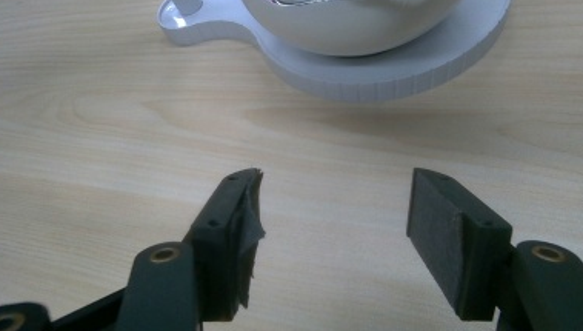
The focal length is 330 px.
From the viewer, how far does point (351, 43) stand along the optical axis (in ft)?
0.52

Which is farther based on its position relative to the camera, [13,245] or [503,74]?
[13,245]

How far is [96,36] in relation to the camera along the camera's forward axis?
1.022 feet

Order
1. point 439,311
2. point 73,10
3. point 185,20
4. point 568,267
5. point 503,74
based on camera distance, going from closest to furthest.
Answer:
point 568,267, point 439,311, point 503,74, point 185,20, point 73,10

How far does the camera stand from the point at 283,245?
0.17 m

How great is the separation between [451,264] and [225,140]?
158 mm

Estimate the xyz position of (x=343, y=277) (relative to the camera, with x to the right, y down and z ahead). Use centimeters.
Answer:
(2.4, 5.1, 15.0)

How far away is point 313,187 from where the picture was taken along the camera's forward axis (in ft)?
0.58

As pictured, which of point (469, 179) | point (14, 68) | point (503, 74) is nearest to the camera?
point (469, 179)

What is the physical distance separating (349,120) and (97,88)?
207mm

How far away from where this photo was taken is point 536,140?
0.16 metres

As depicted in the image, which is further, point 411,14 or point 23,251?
point 23,251

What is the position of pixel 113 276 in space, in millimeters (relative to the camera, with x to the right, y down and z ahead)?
(-97, 60, 182)

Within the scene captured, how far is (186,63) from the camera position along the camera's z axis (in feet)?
0.85

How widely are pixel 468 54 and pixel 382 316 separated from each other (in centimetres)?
14.4

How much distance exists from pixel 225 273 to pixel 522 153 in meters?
0.15

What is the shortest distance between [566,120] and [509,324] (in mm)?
139

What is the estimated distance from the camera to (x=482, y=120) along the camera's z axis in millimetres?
169

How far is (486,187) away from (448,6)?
8.4 cm

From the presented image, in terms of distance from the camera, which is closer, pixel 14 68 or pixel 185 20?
pixel 185 20

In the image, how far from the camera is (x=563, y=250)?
0.215 ft

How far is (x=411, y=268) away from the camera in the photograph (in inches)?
5.66

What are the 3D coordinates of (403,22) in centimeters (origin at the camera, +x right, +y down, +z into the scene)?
(4.9, -6.2, 14.5)
